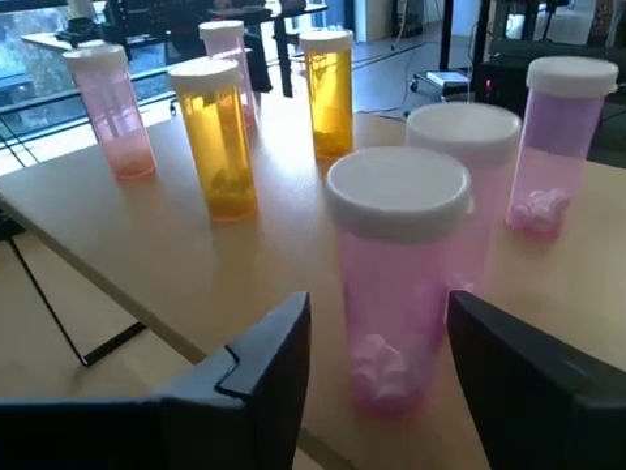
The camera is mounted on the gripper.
How far apart are the fingertips and the pink bottle at 397,274, in cm? A rough figure will do. Leave out the unit.
Answer:
3
